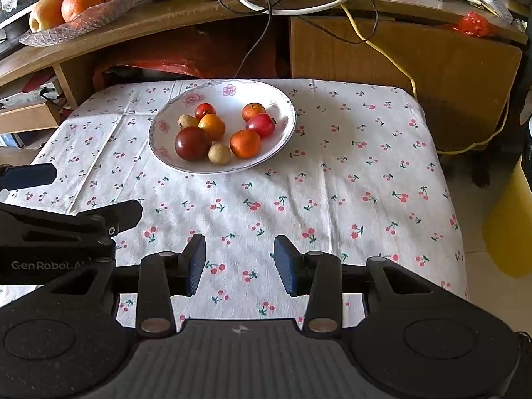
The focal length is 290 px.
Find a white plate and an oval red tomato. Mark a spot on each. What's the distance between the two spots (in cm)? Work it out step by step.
White plate: pixel (228, 95), depth: about 40.3 cm
Oval red tomato: pixel (262, 123), depth: about 32.8 cm
Gap across the image: about 7.0 cm
Depth gap = 40.3 - 32.8 = 7.5 cm
Distance = sqrt(gap across the image^2 + depth gap^2) = sqrt(7.0^2 + 7.5^2) = 10.3 cm
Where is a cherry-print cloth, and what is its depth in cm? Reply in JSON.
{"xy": [356, 186], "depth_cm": 28.7}
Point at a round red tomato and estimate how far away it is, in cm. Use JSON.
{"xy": [202, 109], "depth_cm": 36.2}
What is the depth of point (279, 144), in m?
0.309
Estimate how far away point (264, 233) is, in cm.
26.6
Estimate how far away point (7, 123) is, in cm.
45.7
